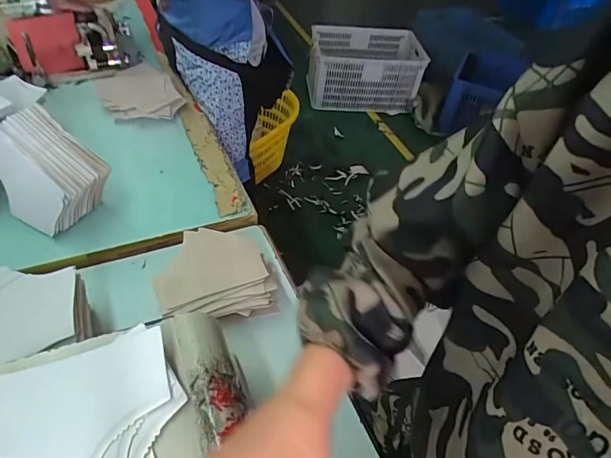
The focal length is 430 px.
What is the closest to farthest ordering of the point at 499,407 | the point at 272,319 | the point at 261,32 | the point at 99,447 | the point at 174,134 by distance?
the point at 499,407, the point at 99,447, the point at 272,319, the point at 174,134, the point at 261,32

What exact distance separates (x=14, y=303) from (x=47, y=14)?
70.8 centimetres

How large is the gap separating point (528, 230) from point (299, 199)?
1717mm

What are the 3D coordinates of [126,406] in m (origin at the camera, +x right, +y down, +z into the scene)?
(-0.146, 0.145, 0.348)

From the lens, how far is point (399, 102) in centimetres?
268.9

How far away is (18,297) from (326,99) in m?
2.305

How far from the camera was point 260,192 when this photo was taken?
1890 millimetres

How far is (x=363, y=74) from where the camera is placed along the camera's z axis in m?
2.625

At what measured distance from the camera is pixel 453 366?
35.0 centimetres

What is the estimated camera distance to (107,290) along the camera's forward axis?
2.005 feet

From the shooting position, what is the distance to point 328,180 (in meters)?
2.102

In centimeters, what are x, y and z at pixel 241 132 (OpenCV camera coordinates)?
(-14.9, -22.4, 100.0)

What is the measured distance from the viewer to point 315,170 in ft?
7.006

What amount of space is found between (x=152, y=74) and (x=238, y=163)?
26.8 cm

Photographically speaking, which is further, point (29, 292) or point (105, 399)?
point (29, 292)

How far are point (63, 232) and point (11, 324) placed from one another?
8.34 inches

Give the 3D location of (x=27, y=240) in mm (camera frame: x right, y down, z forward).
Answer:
(-420, 18, 639)

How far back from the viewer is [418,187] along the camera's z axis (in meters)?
0.341

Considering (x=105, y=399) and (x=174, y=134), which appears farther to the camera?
(x=174, y=134)

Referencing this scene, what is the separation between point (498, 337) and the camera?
0.312 metres

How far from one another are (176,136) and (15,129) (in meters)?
0.283

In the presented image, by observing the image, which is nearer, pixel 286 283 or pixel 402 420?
pixel 402 420

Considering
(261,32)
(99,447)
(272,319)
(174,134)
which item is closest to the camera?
(99,447)
